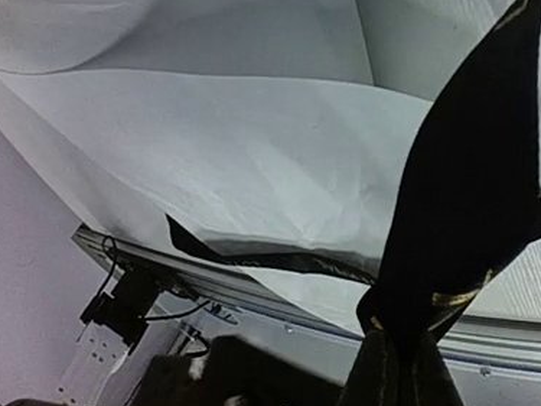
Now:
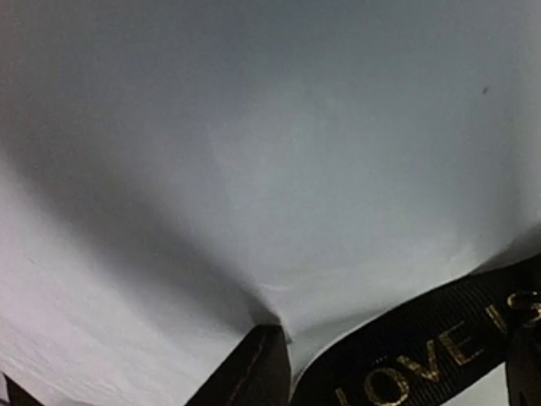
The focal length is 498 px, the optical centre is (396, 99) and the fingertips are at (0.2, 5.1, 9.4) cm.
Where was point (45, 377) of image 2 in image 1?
[191, 215]
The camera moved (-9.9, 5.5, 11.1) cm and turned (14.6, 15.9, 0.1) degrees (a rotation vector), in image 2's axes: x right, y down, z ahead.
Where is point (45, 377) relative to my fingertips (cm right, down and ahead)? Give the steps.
Same point in image 1: (191, 215)
Lens distortion: too large to triangulate
Depth ≈ 12.1 cm
Right of the camera ≈ -11.9 cm
Down from the camera ≈ 9.4 cm
From the fingertips = (right, down, depth) - fingertips = (-11.9, 9.4, 12.1) - (0.2, 5.1, 9.4) = (-12.1, 4.3, 2.7) cm
Between the fingers? no
